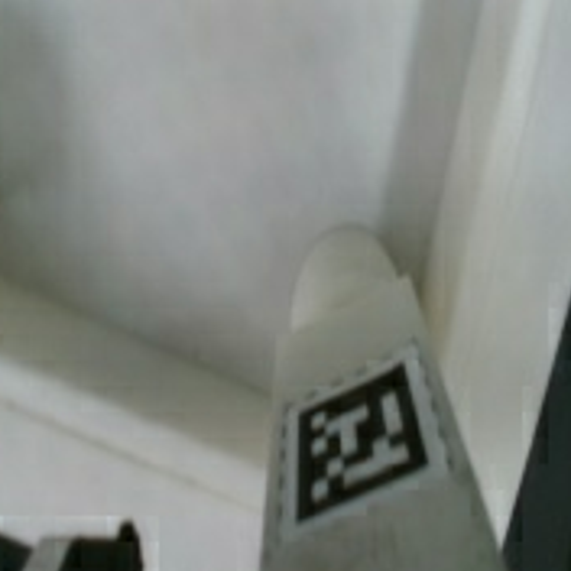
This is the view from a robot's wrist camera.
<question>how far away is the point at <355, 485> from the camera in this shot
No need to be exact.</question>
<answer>Around 8 cm.</answer>
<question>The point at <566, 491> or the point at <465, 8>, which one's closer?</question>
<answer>The point at <465, 8>, it seems.</answer>
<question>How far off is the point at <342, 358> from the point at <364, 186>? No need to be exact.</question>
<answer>About 5 cm.</answer>
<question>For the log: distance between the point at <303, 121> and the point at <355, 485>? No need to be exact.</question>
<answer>Straight line: 8 cm.</answer>
